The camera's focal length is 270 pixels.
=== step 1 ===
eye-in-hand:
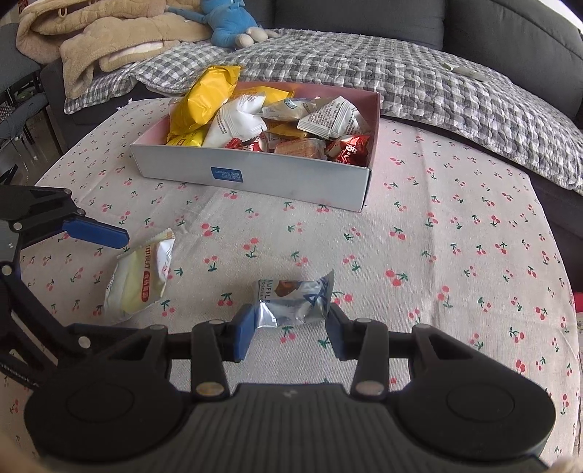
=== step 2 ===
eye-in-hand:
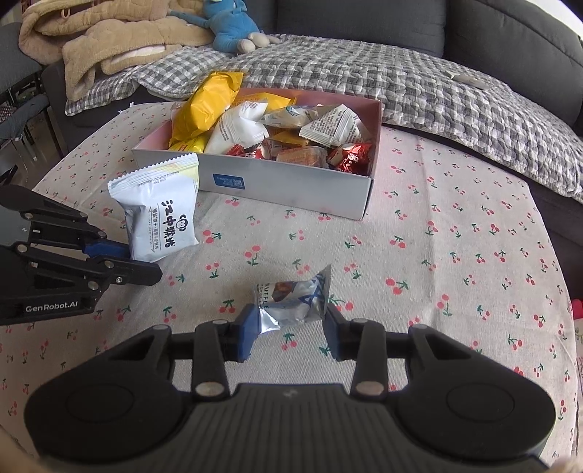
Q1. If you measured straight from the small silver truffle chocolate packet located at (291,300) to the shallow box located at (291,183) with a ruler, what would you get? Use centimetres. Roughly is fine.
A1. 11 centimeters

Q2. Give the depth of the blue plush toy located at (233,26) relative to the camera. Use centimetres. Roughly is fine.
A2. 56 centimeters

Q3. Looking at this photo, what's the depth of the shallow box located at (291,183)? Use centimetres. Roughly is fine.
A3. 22 centimeters

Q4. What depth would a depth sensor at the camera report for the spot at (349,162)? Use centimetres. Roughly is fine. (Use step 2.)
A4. 22 centimeters

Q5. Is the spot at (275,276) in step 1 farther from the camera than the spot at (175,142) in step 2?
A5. no

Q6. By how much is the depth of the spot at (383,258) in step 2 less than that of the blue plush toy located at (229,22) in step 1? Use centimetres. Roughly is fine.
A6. 35 centimeters

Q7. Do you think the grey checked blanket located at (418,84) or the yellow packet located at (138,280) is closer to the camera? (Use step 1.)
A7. the yellow packet

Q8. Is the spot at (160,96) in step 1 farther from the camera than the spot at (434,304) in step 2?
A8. yes

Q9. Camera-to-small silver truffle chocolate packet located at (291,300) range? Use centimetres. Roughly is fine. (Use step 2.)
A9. 15 centimeters

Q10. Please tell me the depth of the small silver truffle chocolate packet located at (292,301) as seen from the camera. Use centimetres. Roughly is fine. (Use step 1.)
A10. 15 centimeters

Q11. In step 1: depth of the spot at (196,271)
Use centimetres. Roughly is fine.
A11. 19 centimeters

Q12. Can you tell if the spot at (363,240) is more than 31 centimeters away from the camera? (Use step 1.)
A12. no

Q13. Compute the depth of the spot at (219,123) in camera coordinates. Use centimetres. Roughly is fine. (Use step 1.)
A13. 26 centimeters

